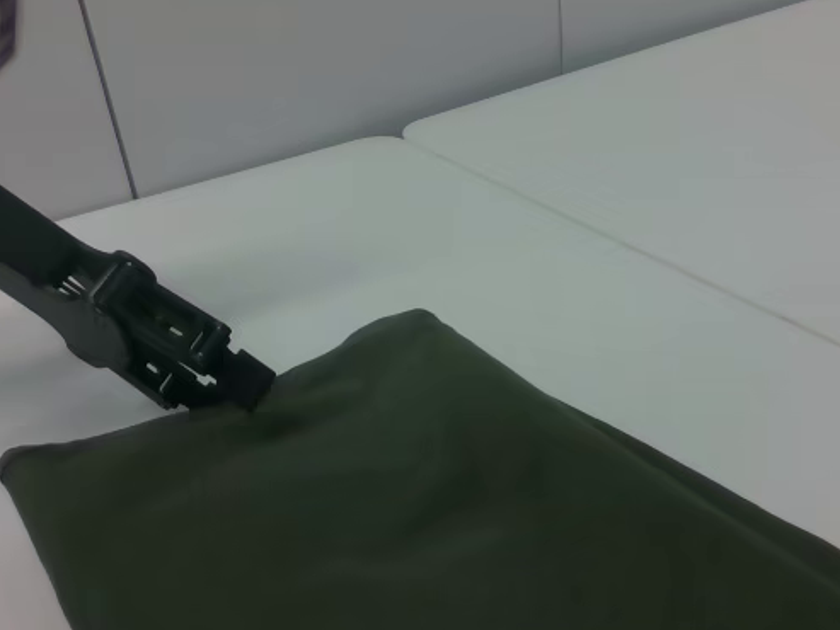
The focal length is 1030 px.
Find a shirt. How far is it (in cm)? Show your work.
Pixel: (459, 567)
Edges: (28, 531), (803, 531)
Span in pixels = 803 - 28 = 775 px
Actual span ≈ 29.6 cm
Depth = focal length * actual span / span in pixels = 1030 * 29.6 / 775 = 39.3 cm
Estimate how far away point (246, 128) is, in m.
0.77
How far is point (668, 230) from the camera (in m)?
0.60
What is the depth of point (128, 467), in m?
0.45
